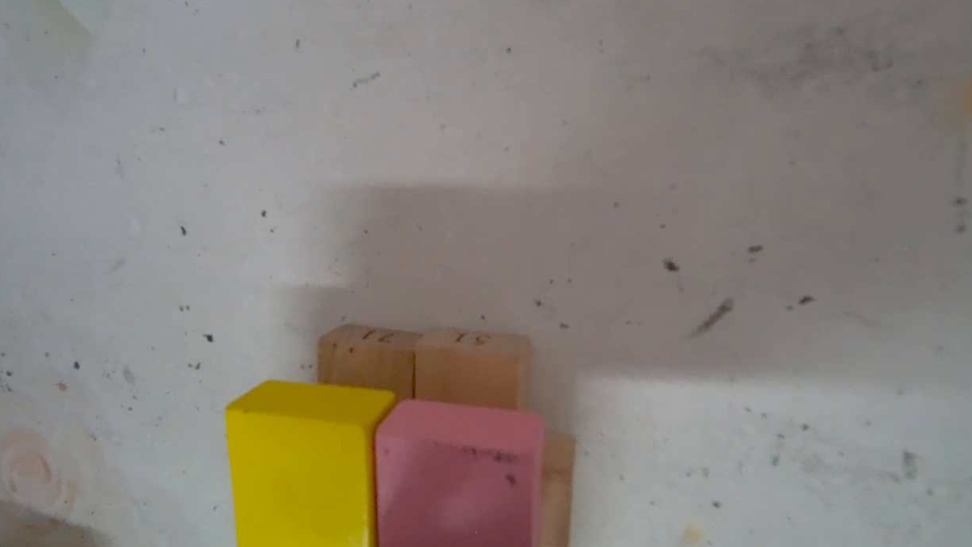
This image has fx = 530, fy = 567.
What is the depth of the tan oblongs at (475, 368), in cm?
12.0
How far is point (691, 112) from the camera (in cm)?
11.1
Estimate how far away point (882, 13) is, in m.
0.10
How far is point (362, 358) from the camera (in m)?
0.12
